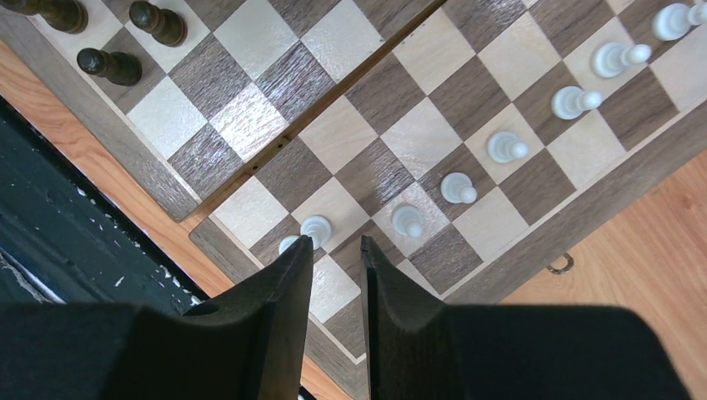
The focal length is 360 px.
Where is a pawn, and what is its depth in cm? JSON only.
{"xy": [116, 67], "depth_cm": 16.1}
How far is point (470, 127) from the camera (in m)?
0.18
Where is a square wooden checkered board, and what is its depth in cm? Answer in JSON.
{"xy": [464, 83], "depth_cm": 17.5}
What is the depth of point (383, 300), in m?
0.08
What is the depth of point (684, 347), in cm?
23.2
